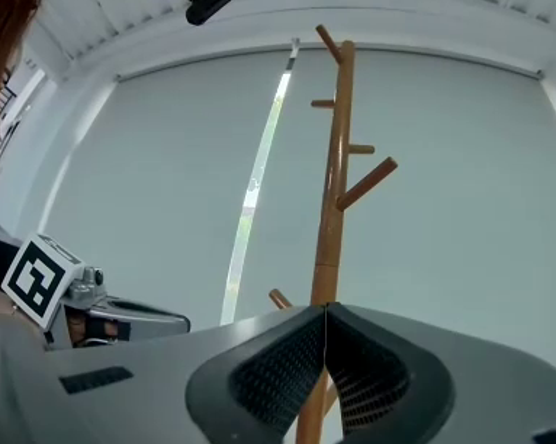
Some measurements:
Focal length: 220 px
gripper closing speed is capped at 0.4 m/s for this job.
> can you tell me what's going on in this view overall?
the camera looks upward past a pair of dark, textured gripper fingers at a tall wooden stand with pegs sticking out. pale panels fill the background under a white ceiling. off to the left there's a cube with a black and white square marker on it, next to some metallic hardware.
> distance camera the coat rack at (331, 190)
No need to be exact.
12 inches
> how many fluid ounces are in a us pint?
there are 16 us fluid ounces in a us pint.
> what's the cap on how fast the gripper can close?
the closing speed is capped at 0.4 m/s.
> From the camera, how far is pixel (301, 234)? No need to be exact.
31 inches
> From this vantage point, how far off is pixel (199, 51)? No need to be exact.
52 inches
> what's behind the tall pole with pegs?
there are big pale roller-style blinds or panels behind it, with a narrow bright gap between them.
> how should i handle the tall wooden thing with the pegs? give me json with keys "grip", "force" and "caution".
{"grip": "close around the upright pole or a single peg", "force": "gentle but firm", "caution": "don't pull sideways hard, it's tall and could tip over"}
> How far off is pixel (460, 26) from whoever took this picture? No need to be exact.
28 inches
